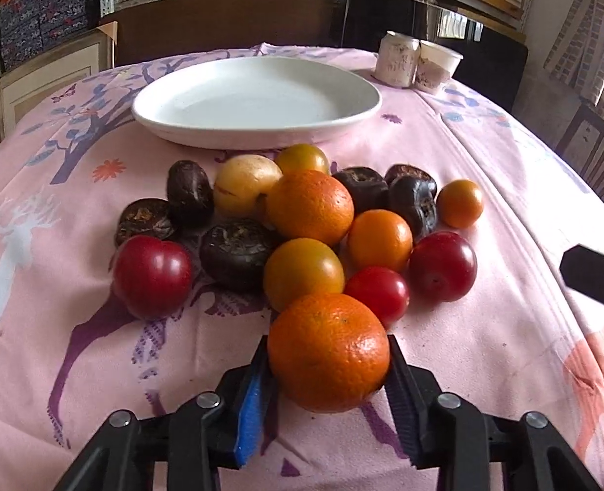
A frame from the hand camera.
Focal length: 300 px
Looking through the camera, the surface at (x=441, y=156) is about 27.8 centimeters away.
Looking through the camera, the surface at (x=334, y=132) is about 23.0 centimeters away.
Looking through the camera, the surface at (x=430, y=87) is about 42.0 centimeters away.
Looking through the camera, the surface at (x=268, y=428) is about 10.8 centimeters away.
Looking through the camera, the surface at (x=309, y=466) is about 9.8 centimeters away.
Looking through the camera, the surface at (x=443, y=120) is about 34.9 centimeters away.
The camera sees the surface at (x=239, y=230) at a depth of 15.2 centimeters.
